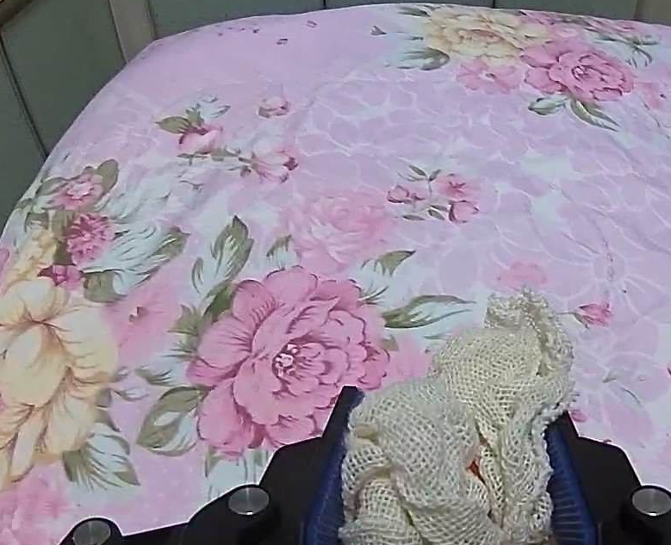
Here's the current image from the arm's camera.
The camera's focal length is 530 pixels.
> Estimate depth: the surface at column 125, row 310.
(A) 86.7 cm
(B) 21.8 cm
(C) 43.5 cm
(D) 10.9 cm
(B)
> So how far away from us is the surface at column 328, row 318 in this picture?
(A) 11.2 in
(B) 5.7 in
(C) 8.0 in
(C)
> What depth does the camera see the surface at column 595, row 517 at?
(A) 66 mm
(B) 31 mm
(A)
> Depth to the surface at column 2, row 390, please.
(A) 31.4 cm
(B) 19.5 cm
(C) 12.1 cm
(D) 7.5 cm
(B)
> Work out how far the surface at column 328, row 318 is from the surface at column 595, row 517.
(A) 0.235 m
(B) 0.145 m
(B)
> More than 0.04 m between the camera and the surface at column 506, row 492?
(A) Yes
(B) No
(A)
